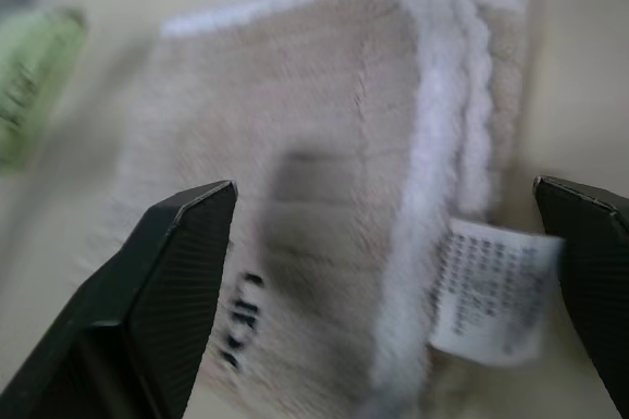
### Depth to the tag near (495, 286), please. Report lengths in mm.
Roughly 87 millimeters from the viewpoint.

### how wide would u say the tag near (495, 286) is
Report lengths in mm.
Something like 21 millimeters.

